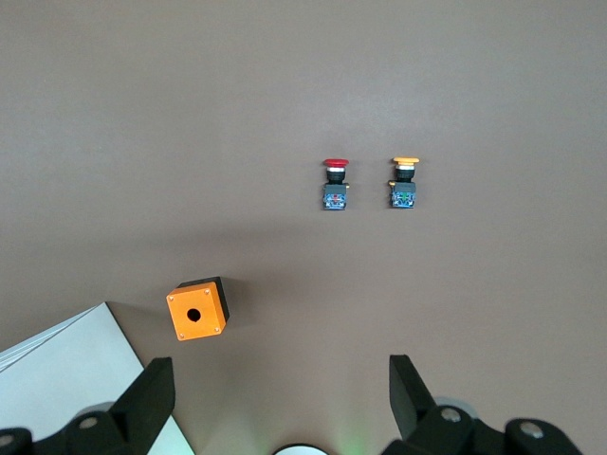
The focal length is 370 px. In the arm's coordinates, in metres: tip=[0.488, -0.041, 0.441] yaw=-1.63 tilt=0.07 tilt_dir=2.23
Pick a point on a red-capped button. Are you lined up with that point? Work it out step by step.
Red-capped button: pixel (336, 180)
Spot straight below the gripper: (311, 220)
Offset right in the image: about 0.040 m
Offset up in the image: about 0.065 m
Image right, in the arm's axes = (cos(yaw), sin(yaw)) = (cos(-1.63), sin(-1.63)) = (-0.059, -0.998)
Image up, in the arm's axes = (-sin(yaw), cos(yaw)) = (0.998, -0.059)
Move = offset right * image right + offset up * image up = 0.040 * (-0.059, -0.998) + 0.065 * (0.998, -0.059) = (0.063, -0.044) m
Target = tip + move = (0.488, -0.041) + (0.063, -0.044) = (0.551, -0.085) m
Length of the move = sqrt(0.063^2 + (-0.044)^2) = 0.077 m
Lined up (within 0.02 m)? 0.077 >= 0.02, so no
